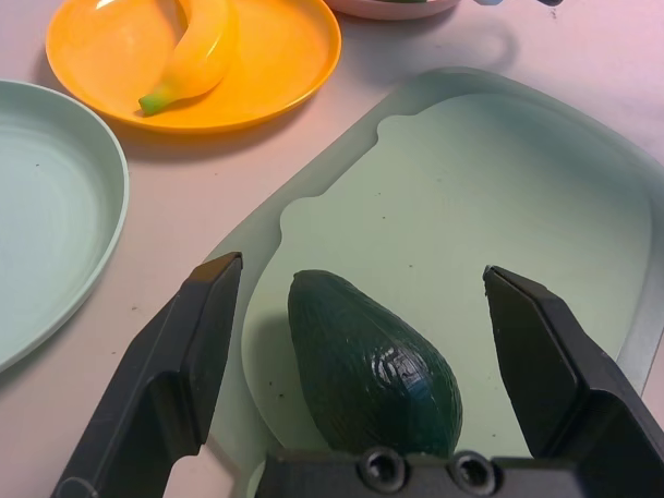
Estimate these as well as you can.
1. Any idea how far the avocado at (372, 365) is from pixel (229, 68)?
About 260 millimetres
2. Need the farther of pixel (249, 475) and the avocado at (372, 365) from the camera.
Pixel (249, 475)
3. What's the distance between pixel (560, 341) and pixel (218, 105)?
About 273 millimetres
4. Work out which of pixel (260, 205) and pixel (229, 68) is closer to the camera.
Pixel (260, 205)
